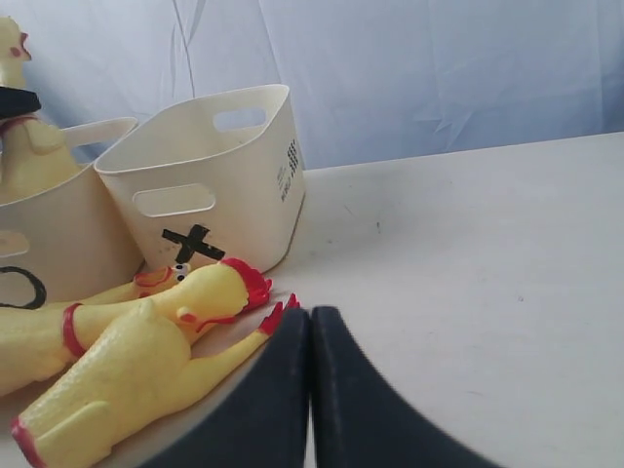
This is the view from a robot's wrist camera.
Input: how far left or right do the fingers have to go to be in line with the yellow rubber chicken @ [139, 375]
(in cm)
Output: I'd say 11.8 cm to the left.
Input: Along the gripper's pointing direction, would the yellow rubber chicken @ [139, 375] lie beyond a 10 cm advance? Yes or no?
Output: Yes.
